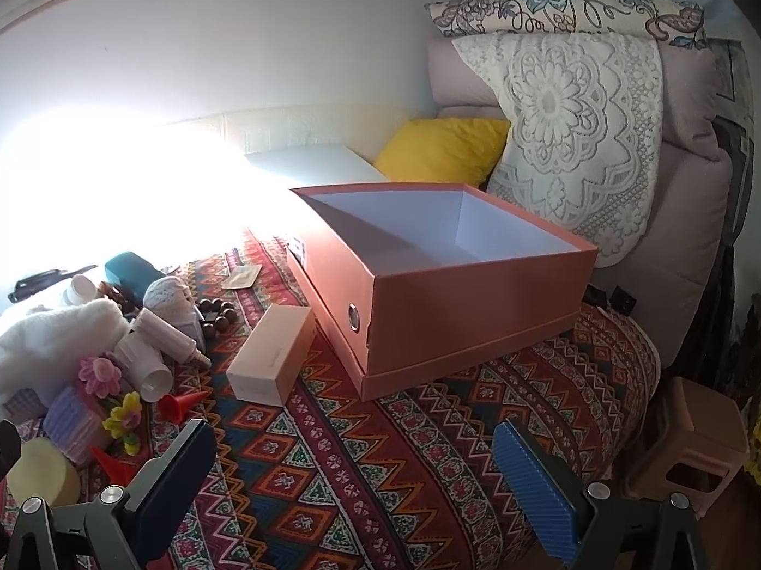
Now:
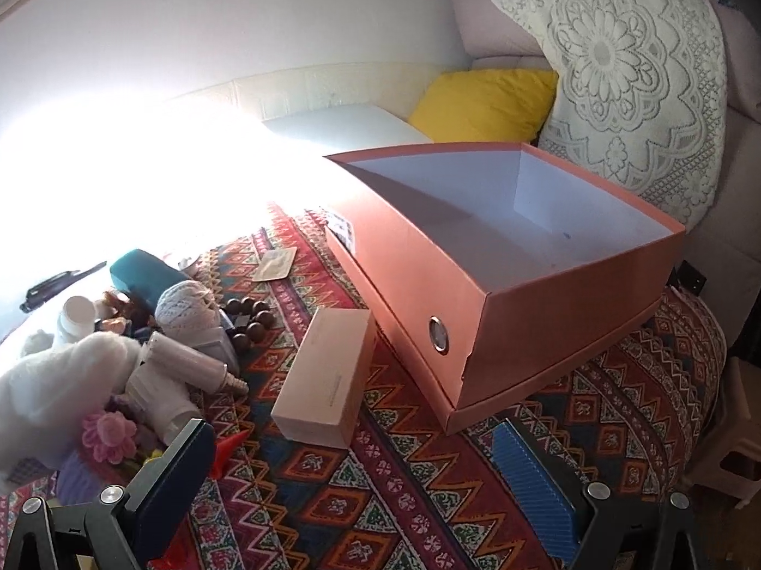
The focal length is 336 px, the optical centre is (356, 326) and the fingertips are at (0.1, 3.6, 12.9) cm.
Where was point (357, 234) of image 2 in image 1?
[308, 251]
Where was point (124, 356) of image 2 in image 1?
[120, 320]
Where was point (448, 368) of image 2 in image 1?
[360, 342]
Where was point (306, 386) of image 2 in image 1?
[254, 354]
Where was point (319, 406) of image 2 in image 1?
[262, 367]
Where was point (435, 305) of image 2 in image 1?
[351, 295]
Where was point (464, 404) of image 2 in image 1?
[373, 371]
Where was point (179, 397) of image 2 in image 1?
[155, 359]
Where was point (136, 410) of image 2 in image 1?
[121, 365]
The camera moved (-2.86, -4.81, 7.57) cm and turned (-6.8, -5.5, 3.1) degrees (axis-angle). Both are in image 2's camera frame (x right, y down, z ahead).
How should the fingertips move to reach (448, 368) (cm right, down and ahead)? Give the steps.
In image 1: (360, 342)
Lens distortion: small
Corrected for the turn = (360, 342) rotated by (6.8, 5.5, -3.1) degrees = (392, 301)
Shift in y = 301 − 368 = -67 px
Pixels from centre = 301 − 326 = -25 px
Depth = (focal length × move down − pixels from centre × move ahead) / shift = (336 × (-4.81) − (-25) × 7.57) / (-67) = (-1616.16 − (-189.25)) / (-67) = -1426.91 / (-67) = 21.3 cm
Right of the camera ≈ 6.1 cm
Down from the camera ≈ 2.8 cm
From the fingertips = (right, down, depth) − fingertips = (6.1, 2.8, 21.3) − (0.1, 3.6, 12.9) = (6.0, -0.8, 8.4) cm
Is that point where the fingertips would close? no
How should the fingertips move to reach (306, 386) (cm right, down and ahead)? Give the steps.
In image 1: (254, 354)
Lens distortion: small
Corrected for the turn = (254, 354) rotated by (6.8, 5.5, -3.1) degrees = (289, 318)
Shift in y = 318 − 386 = -68 px
Pixels from centre = 318 − 326 = -8 px
Depth = (focal length × move down − pixels from centre × move ahead) / shift = (336 × (-4.81) − (-8) × 7.57) / (-68) = (-1616.16 − (-60.56)) / (-68) = -1555.6 / (-68) = 22.9 cm
Right of the camera = (x − centre x) × depth / focal length = (306 − 356) × 22.9 / 336 = -3.4 cm
Down from the camera = (y − centre y) × depth / focal length = (386 − 326) × 22.9 / 336 = 4.1 cm
From the fingertips = (right, down, depth) − fingertips = (-3.4, 4.1, 22.9) − (0.1, 3.6, 12.9) = (-3.5, 0.5, 10.0) cm
Is that point where the fingertips would close? no
